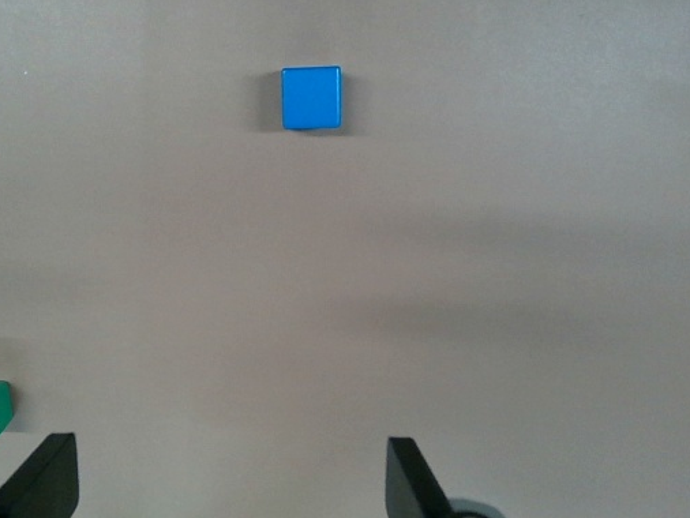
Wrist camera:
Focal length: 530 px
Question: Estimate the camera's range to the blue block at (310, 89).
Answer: 0.437 meters

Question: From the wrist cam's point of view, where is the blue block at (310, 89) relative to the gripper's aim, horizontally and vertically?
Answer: right 0.045 meters; up 0.167 meters

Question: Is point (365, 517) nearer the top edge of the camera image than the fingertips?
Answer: no

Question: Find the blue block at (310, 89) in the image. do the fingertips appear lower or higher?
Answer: lower

